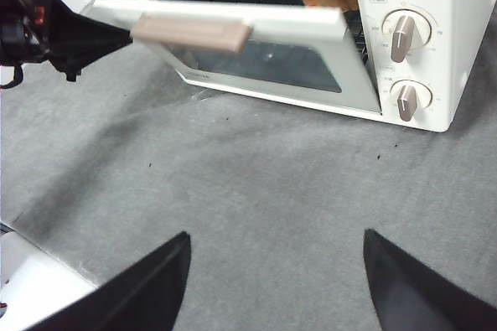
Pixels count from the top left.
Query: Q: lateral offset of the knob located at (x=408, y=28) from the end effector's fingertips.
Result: Should be 10 cm to the right.
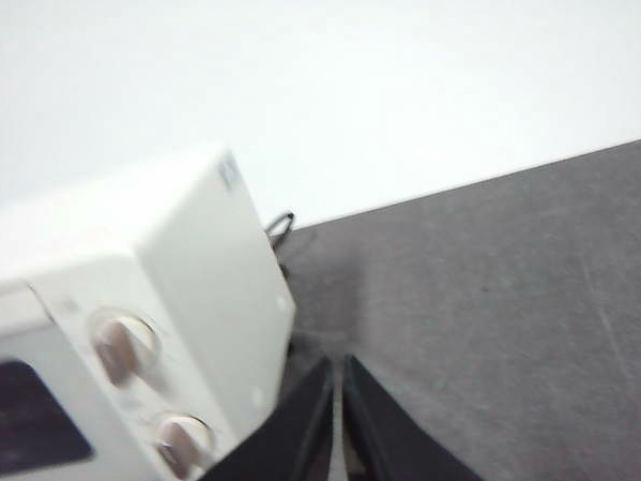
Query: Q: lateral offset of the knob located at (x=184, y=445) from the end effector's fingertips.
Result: Should be 9 cm to the left.
